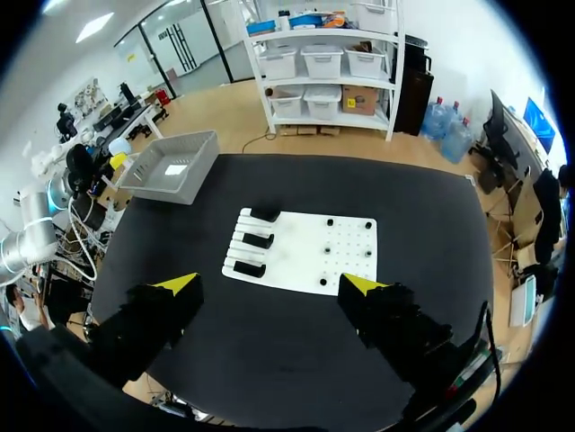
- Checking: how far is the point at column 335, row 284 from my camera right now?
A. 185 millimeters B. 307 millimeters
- B
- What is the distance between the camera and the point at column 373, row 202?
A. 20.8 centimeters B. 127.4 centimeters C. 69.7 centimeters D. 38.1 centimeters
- D
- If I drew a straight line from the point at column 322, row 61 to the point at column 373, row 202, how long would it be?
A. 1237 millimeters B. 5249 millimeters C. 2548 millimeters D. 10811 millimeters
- A
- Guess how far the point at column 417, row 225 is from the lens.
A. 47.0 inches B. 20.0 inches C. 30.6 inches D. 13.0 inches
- D
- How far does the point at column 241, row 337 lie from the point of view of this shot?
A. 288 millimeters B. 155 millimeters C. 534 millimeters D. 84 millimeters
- A
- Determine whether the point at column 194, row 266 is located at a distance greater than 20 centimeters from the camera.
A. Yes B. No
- A
